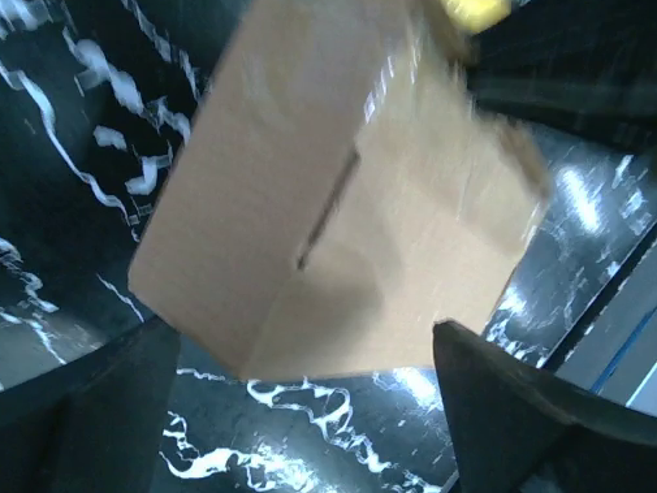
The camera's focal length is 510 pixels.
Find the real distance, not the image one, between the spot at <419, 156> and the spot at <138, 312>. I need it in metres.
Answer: 0.152 m
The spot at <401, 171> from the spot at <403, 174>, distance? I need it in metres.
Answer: 0.002 m
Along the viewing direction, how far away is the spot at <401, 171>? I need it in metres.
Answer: 0.129 m
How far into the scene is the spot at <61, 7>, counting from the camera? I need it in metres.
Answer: 0.185 m
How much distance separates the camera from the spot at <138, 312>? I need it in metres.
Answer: 0.224 m
